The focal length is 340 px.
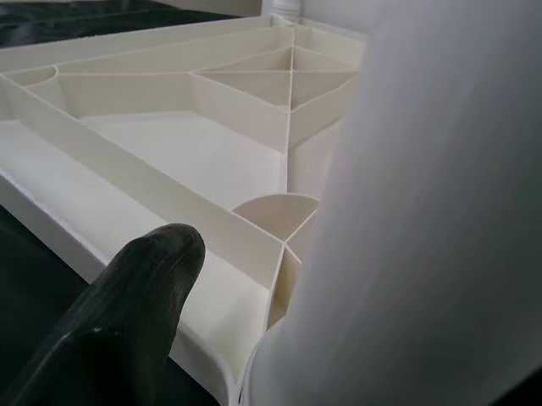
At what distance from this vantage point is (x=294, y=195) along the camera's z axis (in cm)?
14.6

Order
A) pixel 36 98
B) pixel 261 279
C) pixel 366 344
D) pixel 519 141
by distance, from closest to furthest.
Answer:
pixel 519 141, pixel 366 344, pixel 261 279, pixel 36 98

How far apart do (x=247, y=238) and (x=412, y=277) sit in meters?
0.085

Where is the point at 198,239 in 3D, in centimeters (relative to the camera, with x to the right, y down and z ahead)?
(-1.9, 1.1, 9.1)

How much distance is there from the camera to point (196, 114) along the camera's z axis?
266 mm

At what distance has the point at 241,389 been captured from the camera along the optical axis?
87 mm

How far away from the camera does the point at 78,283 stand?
5.13 inches

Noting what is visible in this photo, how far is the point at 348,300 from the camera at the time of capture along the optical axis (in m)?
0.064

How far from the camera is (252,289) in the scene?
132mm

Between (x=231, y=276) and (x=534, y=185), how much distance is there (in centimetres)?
11.2

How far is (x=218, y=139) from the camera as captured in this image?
0.785 ft

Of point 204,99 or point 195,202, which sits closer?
point 195,202

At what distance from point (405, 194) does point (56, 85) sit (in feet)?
0.821

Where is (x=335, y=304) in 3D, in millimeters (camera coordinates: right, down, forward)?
(13, 21, 66)

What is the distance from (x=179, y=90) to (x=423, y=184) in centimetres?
24.4

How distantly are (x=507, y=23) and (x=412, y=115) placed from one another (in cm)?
1.6

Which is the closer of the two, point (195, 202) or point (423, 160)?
point (423, 160)

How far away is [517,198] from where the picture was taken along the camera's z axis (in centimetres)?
4.4

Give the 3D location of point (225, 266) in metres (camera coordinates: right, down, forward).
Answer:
(-0.019, 0.029, 0.141)

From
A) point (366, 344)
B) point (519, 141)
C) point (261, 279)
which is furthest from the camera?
point (261, 279)

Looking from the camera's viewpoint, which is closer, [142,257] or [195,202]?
[142,257]

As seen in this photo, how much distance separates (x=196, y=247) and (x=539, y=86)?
7.5 cm

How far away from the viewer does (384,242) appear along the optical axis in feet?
0.185
